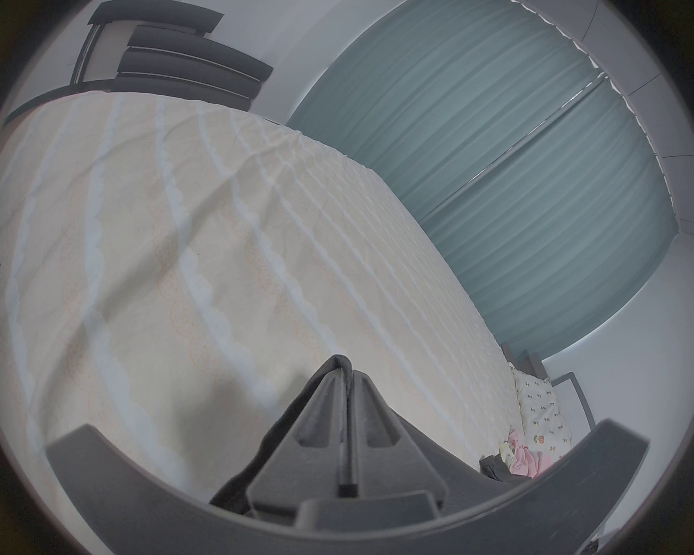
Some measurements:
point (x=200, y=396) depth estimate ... 3.3 inches
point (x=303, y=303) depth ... 7.0 inches
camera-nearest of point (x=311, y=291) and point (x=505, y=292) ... point (x=311, y=291)
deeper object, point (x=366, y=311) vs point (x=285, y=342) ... point (x=366, y=311)
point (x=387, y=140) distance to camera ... 51.1 inches
